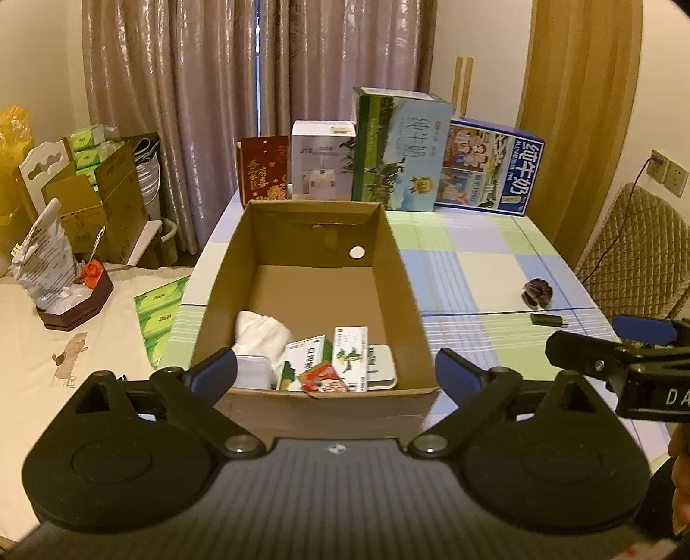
(1) For the white box at pixel (321, 160) and the flat white tin at pixel (381, 366), how much farther from the camera is the first? Round it.
Solution: roughly 28cm
(2) Can you see whether the maroon box at pixel (77, 302) or the small black stick at pixel (547, 320) is farther from the camera?
Solution: the maroon box
(3) The tissue pack at pixel (159, 315) is how far from the dark scrunchie at pixel (537, 293)? Round it.
Solution: roughly 81cm
